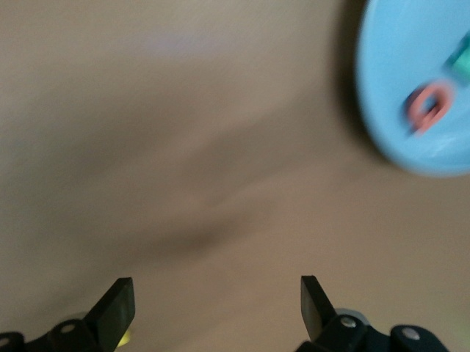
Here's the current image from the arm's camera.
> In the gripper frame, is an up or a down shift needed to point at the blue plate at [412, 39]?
up
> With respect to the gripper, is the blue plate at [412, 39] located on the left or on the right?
right
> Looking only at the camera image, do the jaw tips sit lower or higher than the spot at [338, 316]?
higher
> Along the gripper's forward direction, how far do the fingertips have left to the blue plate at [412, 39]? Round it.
5 centimetres
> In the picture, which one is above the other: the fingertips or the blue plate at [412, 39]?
the blue plate at [412, 39]
